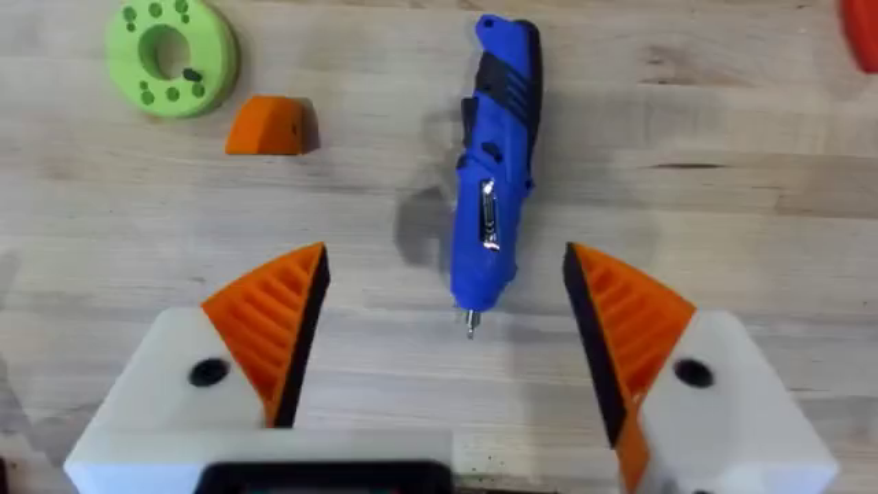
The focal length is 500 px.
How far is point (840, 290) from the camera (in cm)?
38.6
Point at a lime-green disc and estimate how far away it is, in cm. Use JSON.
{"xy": [181, 96], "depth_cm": 35.7}
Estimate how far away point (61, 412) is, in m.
0.43
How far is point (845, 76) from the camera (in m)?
0.36
